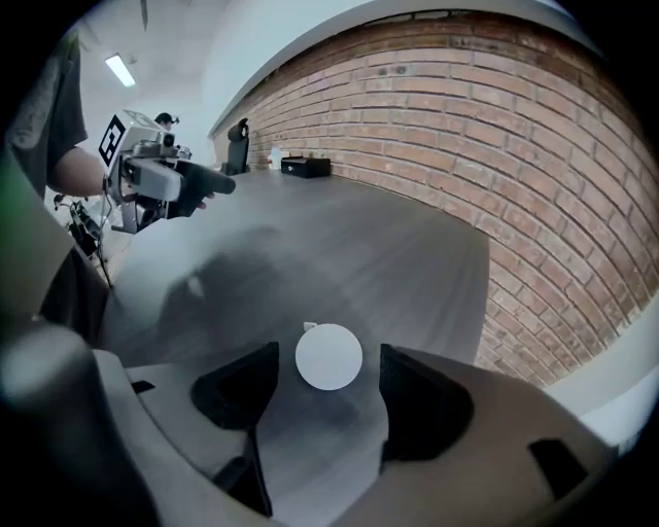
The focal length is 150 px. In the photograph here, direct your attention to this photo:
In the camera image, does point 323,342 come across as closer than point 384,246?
Yes

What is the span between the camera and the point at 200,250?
0.221 m

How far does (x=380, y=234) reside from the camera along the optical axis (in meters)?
0.279

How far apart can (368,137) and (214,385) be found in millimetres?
727

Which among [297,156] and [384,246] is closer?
[384,246]

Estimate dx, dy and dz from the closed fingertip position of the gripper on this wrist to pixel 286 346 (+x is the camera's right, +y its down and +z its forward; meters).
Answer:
(-0.031, 0.017, 0.019)

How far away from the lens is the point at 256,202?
0.388 m

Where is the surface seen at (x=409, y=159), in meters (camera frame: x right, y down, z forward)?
(0.266, -0.359, 0.428)

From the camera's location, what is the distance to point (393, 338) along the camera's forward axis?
0.135m

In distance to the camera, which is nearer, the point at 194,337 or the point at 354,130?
the point at 194,337

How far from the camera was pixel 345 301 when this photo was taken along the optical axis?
0.542 ft

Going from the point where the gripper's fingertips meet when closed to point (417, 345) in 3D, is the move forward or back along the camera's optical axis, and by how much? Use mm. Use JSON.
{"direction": "forward", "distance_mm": 22}

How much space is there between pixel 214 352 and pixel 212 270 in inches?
4.79

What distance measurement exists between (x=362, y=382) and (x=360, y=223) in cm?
26.9

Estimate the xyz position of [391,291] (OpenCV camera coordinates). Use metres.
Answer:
(0.074, 0.031, 0.177)

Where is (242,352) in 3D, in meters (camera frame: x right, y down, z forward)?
(-0.079, 0.079, 0.120)

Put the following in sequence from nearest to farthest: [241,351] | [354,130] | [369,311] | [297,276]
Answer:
[241,351], [369,311], [297,276], [354,130]

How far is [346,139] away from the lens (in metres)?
0.556

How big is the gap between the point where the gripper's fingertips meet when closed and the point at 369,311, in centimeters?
7.0

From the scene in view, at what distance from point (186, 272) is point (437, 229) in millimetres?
495

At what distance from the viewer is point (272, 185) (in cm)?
53.0

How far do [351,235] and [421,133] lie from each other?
0.449m

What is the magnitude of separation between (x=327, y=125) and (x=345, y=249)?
72.1cm

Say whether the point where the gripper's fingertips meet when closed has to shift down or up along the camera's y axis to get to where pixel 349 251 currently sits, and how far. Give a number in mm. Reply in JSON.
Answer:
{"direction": "up", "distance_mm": 75}

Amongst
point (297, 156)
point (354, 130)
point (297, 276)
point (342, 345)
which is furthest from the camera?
point (297, 156)

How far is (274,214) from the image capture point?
324 mm

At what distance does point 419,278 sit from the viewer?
0.195 m
